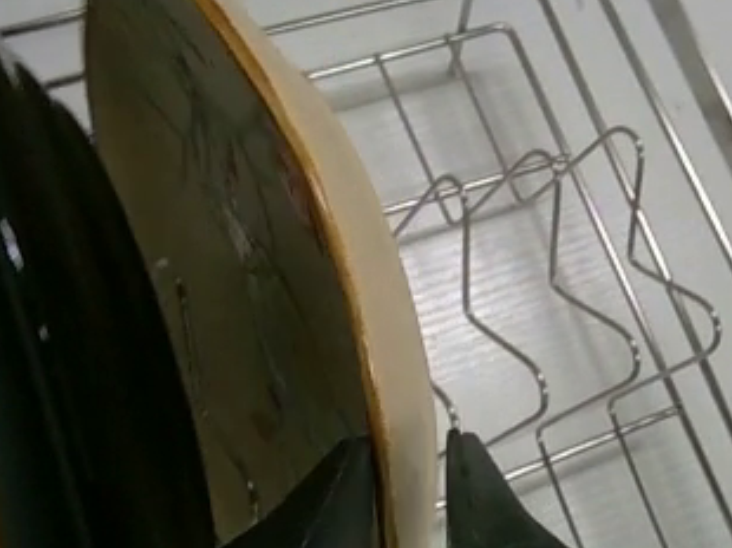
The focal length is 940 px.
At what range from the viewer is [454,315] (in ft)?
1.205

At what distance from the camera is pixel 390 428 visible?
137 millimetres

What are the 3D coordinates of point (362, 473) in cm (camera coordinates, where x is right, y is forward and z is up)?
(0.0, 13.5, -2.9)

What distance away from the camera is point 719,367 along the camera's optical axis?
1.222 feet

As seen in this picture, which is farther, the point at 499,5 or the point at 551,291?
the point at 499,5

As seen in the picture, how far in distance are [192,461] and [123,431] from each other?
17 millimetres

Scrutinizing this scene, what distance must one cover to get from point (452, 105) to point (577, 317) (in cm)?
10.4

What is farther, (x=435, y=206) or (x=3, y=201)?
(x=435, y=206)

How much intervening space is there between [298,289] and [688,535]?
0.840ft

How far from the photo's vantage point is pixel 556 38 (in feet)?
1.365

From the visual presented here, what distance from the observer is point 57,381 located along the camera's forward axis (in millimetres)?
123

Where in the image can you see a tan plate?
(237, 261)

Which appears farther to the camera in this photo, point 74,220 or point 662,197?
point 662,197

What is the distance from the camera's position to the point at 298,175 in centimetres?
14.4

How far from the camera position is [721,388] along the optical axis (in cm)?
36.9

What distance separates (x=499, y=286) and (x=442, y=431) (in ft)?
0.209

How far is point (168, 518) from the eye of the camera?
0.132 metres

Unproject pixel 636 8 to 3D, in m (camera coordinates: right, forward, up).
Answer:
(0.124, 0.427, 0.121)
